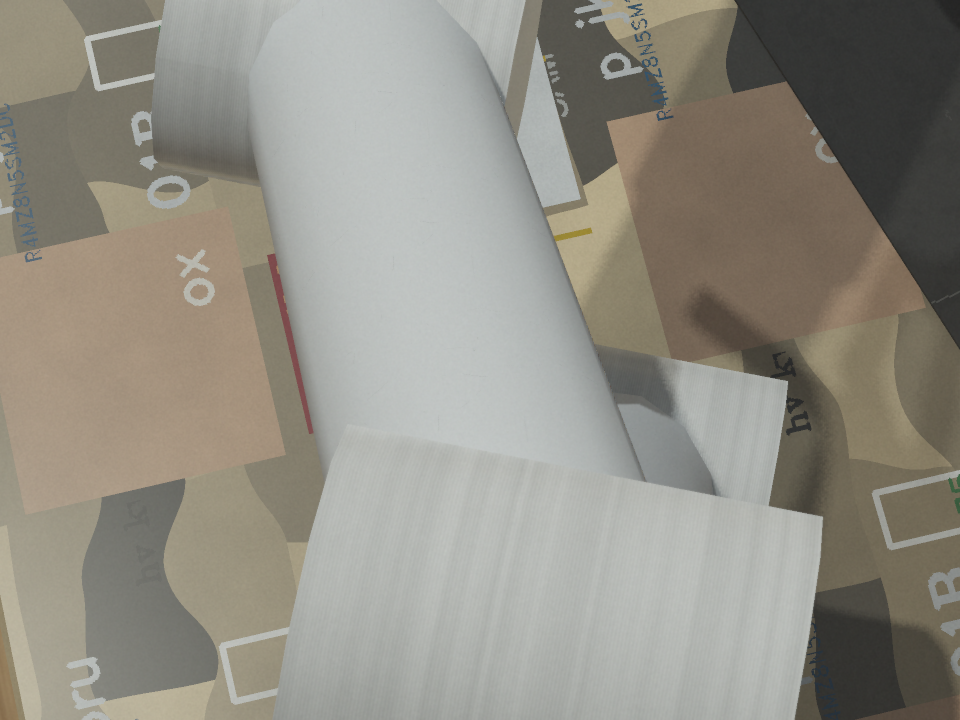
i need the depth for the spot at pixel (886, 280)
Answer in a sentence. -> The spot at pixel (886, 280) lies at roughly 0.985 m from the camera.
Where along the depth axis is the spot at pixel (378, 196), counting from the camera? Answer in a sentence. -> Seen from the camera, the spot at pixel (378, 196) lies at a depth of 0.632 m.
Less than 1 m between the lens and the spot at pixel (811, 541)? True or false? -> true
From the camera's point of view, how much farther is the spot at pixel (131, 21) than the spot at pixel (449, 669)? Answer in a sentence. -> The extra depth of the spot at pixel (131, 21) over the spot at pixel (449, 669) is 0.511 m.
